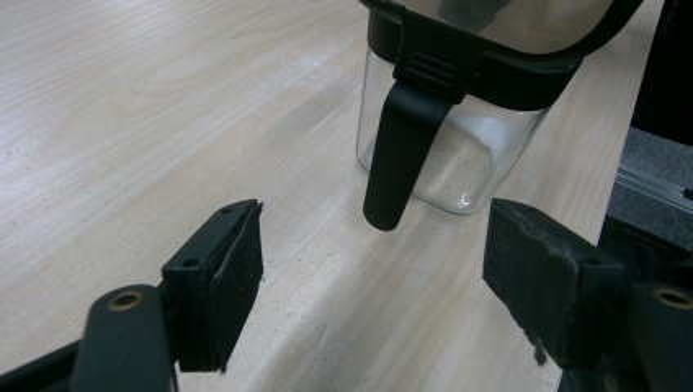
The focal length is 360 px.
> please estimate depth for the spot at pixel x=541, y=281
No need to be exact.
3 inches
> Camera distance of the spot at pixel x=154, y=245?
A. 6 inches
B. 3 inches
A
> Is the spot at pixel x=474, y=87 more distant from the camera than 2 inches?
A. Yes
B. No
A
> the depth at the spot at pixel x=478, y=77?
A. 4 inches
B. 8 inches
A
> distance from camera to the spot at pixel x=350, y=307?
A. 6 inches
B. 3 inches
A
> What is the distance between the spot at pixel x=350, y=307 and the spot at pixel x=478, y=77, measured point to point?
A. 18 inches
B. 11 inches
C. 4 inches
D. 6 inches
C
